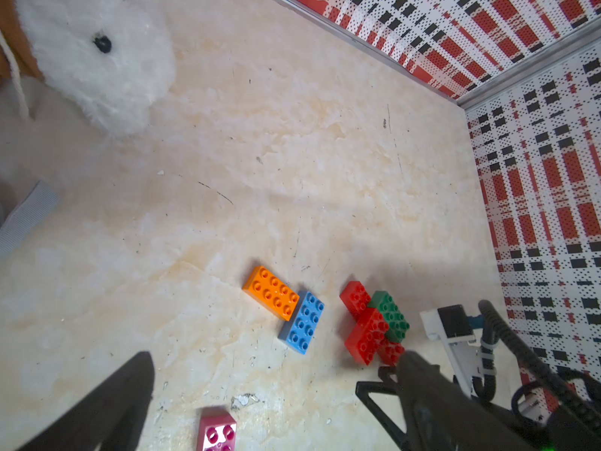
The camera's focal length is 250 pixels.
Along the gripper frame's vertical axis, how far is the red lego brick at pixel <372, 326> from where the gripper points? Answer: Shift 183 mm down.
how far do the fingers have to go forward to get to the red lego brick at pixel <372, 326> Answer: Still 183 mm.
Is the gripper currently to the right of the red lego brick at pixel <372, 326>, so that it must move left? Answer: no
